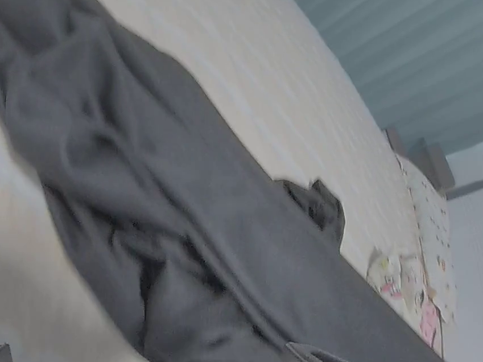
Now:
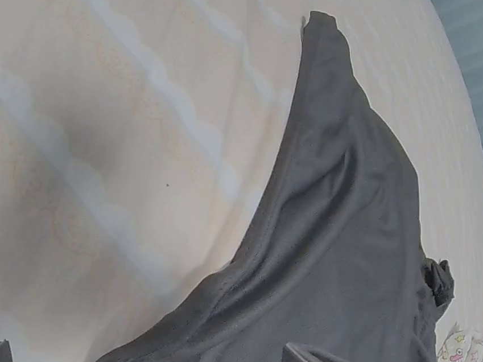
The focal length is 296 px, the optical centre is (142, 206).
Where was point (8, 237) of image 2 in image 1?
out of view
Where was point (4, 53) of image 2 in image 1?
out of view
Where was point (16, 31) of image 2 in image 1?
out of view
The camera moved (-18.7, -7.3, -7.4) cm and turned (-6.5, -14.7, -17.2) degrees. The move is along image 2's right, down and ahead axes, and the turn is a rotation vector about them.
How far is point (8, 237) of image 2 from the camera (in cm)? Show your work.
Same point in image 1: out of view, so can't triangulate
Depth by eye ≈ 13.0 cm
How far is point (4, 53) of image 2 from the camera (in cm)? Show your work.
Same point in image 1: out of view, so can't triangulate
Depth by eye ≈ 13.2 cm
